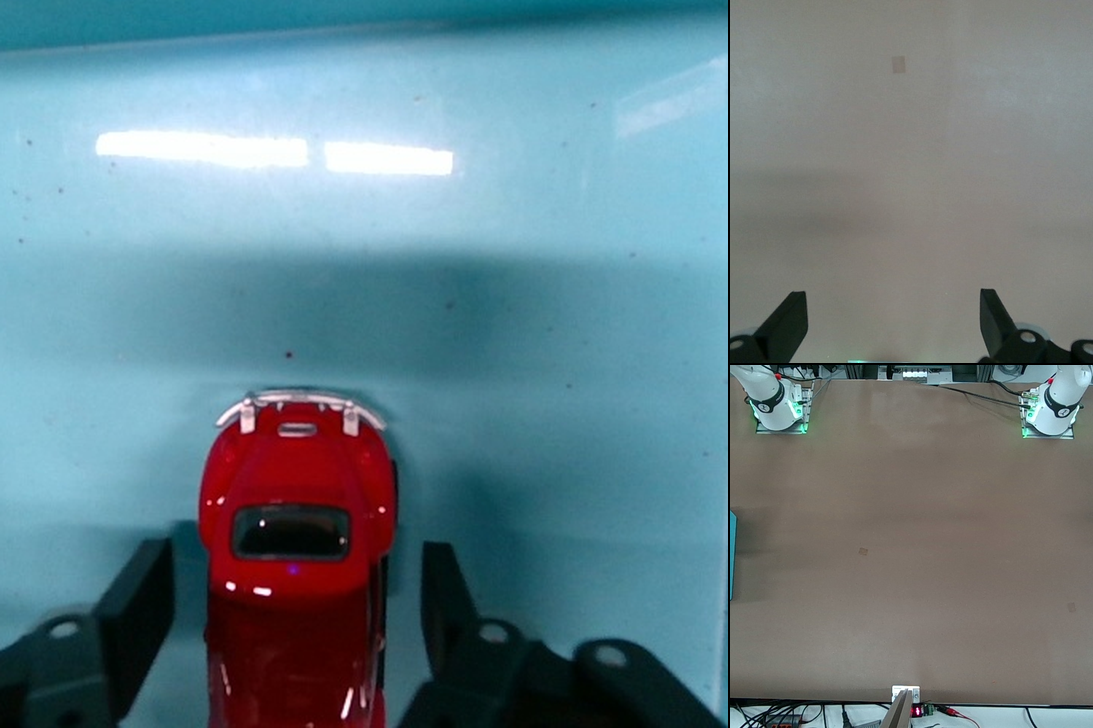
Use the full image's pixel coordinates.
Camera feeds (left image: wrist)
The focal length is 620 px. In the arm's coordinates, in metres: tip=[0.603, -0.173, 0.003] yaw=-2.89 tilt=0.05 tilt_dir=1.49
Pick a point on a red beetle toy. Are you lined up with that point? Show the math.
Red beetle toy: at (297, 577)
Where the gripper would land: (300, 573)
Offset right in the picture ≈ 0.002 m
Offset up in the picture ≈ 0.020 m
Picture right, in the arm's axes = (cos(yaw), sin(yaw)) = (cos(-2.89), sin(-2.89)) = (-0.969, -0.249)
Picture up, in the arm's axes = (-sin(yaw), cos(yaw)) = (0.249, -0.969)
Move = offset right · picture right + offset up · picture up = 0.002 · (-0.969, -0.249) + 0.020 · (0.249, -0.969) = (0.003, -0.020) m
Goal = tip + move = (0.603, -0.173) + (0.003, -0.020) = (0.606, -0.193) m
Length of the move = √(0.003² + (-0.020)²) = 0.02022 m
Lined up (within 0.02 m)? 0.02022 ≥ 0.02, so no
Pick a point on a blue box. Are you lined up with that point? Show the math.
Blue box: at (545, 281)
Where the gripper would land: (300, 573)
Offset right in the picture ≈ 0.061 m
Offset up in the picture ≈ 0.077 m
Picture right, in the arm's axes = (cos(yaw), sin(yaw)) = (cos(-2.89), sin(-2.89)) = (-0.969, -0.249)
Picture up, in the arm's axes = (-sin(yaw), cos(yaw)) = (0.249, -0.969)
Move = offset right · picture right + offset up · picture up = 0.061 · (-0.969, -0.249) + 0.077 · (0.249, -0.969) = (-0.040, -0.090) m
Goal = tip + move = (0.603, -0.173) + (-0.040, -0.090) = (0.563, -0.263) m
Length of the move = √((-0.040)² + (-0.090)²) = 0.098 m
Lined up (within 0.02 m)? 0.098 ≥ 0.02, so no
